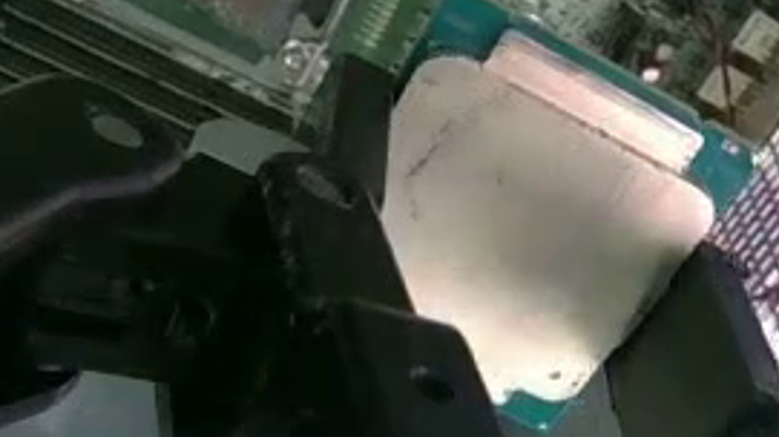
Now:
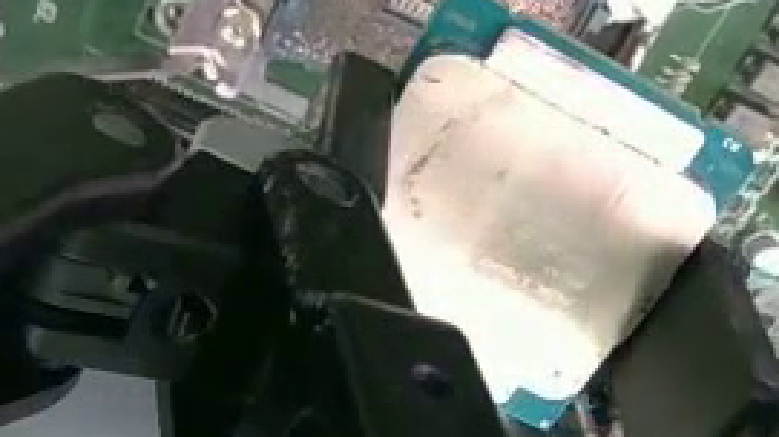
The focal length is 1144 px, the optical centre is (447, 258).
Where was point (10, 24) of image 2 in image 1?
out of view
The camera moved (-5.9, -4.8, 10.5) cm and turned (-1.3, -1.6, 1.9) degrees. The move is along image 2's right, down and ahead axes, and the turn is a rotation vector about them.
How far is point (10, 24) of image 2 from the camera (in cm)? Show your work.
Same point in image 1: out of view, so can't triangulate
Depth by eye ≈ 23.9 cm
